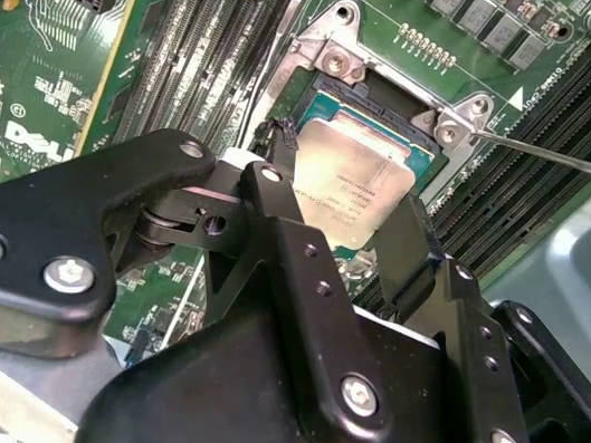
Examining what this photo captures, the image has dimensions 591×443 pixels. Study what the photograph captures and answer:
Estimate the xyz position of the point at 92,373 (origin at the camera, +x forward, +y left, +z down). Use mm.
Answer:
(65, 29, 22)

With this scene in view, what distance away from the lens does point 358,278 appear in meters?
0.196

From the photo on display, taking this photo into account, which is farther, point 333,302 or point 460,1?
point 460,1

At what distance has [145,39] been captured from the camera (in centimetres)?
13.4

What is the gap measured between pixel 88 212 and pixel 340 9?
10.2cm

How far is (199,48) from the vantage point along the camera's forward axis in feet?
0.468

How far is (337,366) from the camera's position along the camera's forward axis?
6.6cm

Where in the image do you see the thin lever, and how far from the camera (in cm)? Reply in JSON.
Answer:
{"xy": [580, 164], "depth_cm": 10.9}

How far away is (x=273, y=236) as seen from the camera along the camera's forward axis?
8.9 centimetres

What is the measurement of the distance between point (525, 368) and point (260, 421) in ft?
0.248

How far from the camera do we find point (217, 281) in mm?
110

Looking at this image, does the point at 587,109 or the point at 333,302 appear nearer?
the point at 333,302

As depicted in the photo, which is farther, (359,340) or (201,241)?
(201,241)

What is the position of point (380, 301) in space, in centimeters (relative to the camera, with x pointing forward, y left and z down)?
(20.3, -3.9, 3.7)

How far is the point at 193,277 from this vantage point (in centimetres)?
20.4

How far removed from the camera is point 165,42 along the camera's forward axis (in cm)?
14.1

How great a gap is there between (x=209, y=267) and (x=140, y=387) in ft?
0.183

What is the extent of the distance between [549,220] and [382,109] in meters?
0.085
